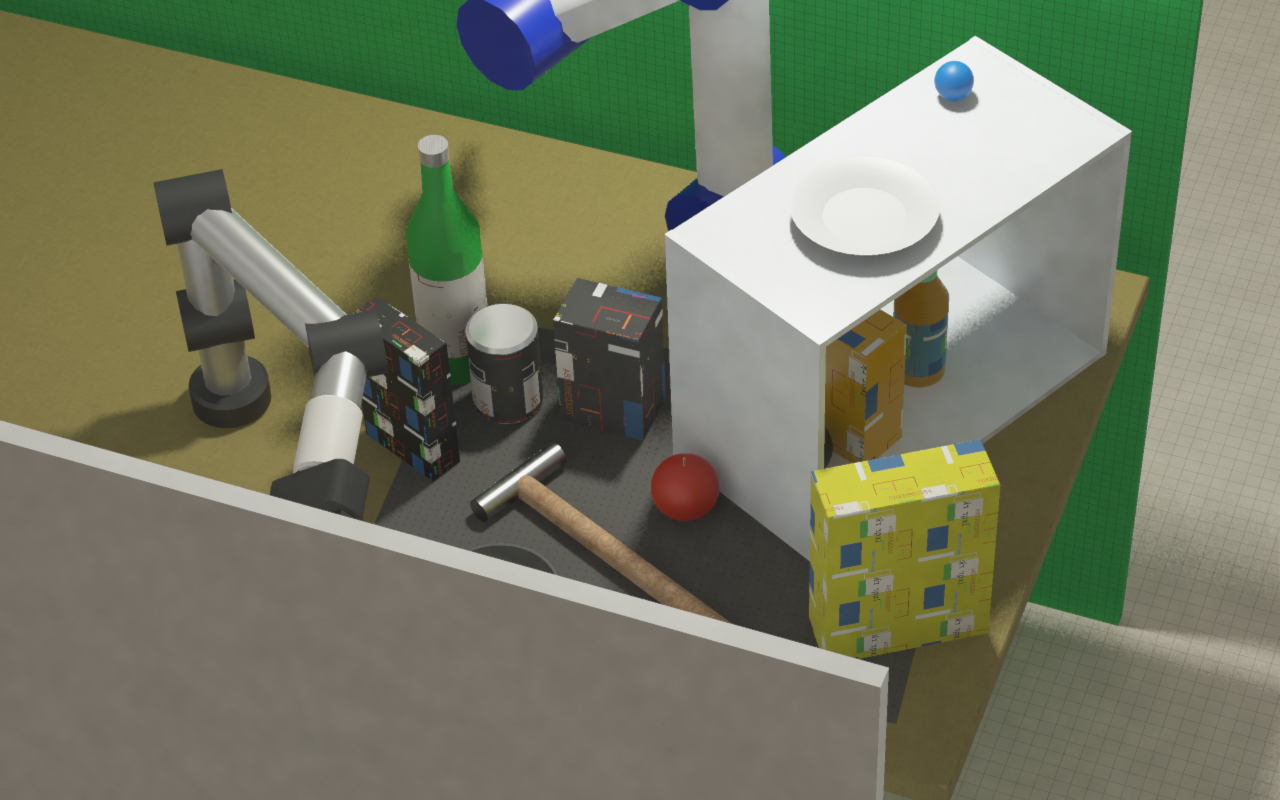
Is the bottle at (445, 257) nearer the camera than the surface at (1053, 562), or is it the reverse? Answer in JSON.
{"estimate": "bottle at (445, 257)"}
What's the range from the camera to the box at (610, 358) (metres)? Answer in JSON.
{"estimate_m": 2.90}
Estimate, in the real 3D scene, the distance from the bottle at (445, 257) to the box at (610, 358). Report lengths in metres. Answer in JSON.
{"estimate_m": 0.20}
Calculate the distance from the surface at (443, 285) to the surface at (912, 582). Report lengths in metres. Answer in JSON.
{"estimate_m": 0.59}
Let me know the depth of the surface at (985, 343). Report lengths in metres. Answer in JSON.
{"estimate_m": 3.05}
